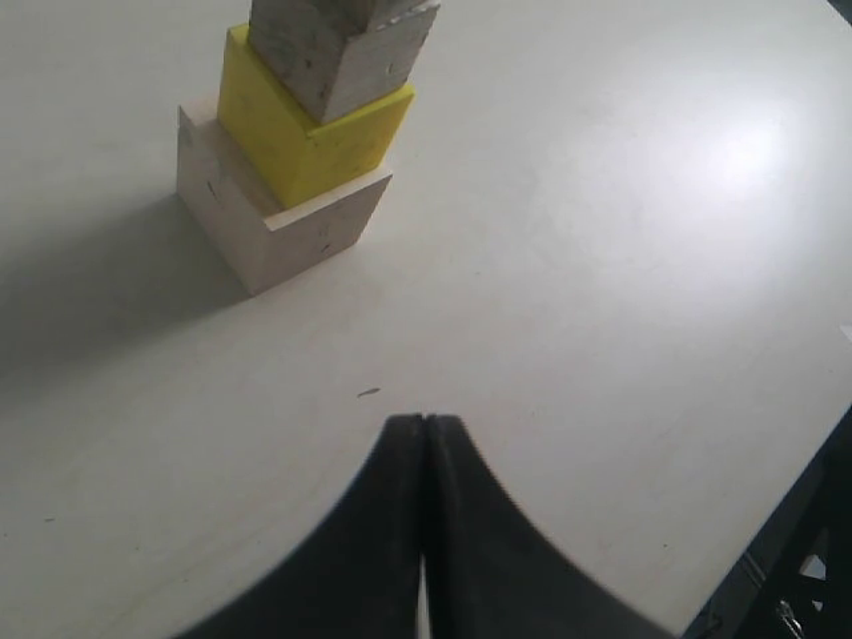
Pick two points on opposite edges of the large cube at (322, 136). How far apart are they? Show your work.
Physical size ≈ 8.1 cm
Edges: (220, 99), (381, 158)
Apparent size = √((381 - 220)² + (158 - 99)²) = 171 px
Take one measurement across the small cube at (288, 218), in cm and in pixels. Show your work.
Physical size ≈ 10.5 cm
Edges: (179, 175), (352, 244)
Apparent size = √((352 - 179)² + (244 - 175)²) = 186 px
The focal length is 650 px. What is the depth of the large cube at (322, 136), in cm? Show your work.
Depth = focal length × physical size / apparent size = 650 × 8.1 / 171 = 30.8 cm
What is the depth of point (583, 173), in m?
0.514
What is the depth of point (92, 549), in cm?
30.1
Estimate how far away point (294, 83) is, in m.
0.268
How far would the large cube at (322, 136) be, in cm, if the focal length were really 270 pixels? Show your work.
Depth = focal length × physical size / apparent size = 270 × 8.1 / 171 = 12.8 cm
